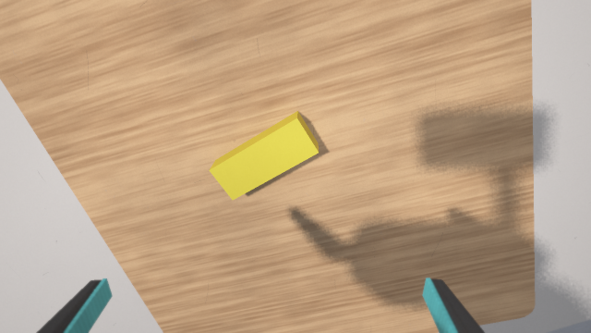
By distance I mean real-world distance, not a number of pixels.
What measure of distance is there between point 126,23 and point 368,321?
0.940 ft

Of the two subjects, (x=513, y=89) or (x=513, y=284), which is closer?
(x=513, y=89)

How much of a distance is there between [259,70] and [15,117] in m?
0.167

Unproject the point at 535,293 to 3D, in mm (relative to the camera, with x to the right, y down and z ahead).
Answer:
(194, 103, 270)

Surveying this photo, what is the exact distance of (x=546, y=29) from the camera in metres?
0.190

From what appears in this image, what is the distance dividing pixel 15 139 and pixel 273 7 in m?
0.197

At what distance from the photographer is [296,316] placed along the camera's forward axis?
28.8 centimetres

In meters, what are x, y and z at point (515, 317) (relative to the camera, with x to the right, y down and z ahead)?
(0.186, 0.127, 0.281)

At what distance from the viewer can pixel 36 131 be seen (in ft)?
0.737

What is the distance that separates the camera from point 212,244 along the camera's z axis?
259 mm

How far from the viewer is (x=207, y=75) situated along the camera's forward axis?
0.206m

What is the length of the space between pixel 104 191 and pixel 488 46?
0.270 metres

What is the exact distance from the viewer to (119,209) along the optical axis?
0.248 metres

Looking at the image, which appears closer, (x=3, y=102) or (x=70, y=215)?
(x=3, y=102)

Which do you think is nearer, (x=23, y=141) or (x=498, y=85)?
(x=498, y=85)

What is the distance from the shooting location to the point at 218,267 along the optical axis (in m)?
0.268

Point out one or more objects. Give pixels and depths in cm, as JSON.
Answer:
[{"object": "block", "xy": [265, 156], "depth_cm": 20.9}]

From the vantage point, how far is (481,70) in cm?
20.0
